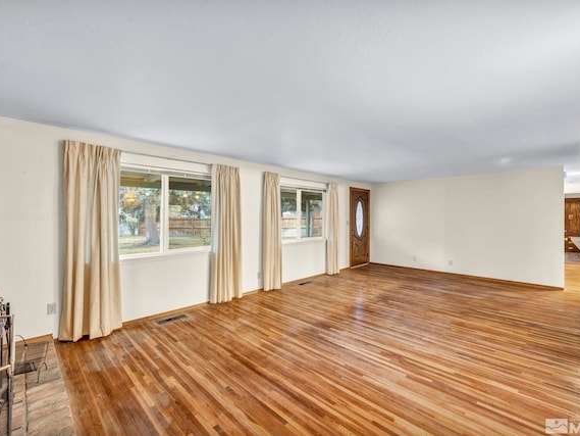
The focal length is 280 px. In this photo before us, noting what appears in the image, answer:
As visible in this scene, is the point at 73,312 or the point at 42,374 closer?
the point at 42,374

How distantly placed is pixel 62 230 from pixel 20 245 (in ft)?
1.19

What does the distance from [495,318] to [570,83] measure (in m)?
3.05

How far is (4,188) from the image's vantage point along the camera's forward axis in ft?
8.57

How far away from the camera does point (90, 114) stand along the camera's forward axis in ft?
8.33

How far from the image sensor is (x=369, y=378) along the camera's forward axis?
236 cm

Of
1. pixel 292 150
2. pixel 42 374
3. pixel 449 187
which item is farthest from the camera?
pixel 449 187

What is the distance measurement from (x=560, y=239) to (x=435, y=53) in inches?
224

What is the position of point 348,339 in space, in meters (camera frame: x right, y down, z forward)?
(0.64, 1.35, 3.12)

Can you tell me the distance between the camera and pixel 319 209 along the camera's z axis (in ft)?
21.4

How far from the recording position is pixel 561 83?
2001 mm

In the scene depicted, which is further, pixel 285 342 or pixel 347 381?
pixel 285 342

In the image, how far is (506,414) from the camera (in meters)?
1.96

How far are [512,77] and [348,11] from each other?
1.37 meters

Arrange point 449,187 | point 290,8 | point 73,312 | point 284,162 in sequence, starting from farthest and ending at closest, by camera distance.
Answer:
point 449,187, point 284,162, point 73,312, point 290,8

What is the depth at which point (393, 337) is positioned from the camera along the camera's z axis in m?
3.19

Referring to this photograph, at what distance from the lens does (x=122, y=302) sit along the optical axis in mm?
3417

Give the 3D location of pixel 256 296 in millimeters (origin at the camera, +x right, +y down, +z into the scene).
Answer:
(-587, 1349, 4764)

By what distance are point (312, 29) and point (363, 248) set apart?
6930 millimetres

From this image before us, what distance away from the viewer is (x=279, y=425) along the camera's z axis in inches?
71.5

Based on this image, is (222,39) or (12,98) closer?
(222,39)

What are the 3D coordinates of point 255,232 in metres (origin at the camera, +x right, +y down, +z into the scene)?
(-0.63, 0.26, 4.99)

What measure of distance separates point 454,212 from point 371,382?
5.47m
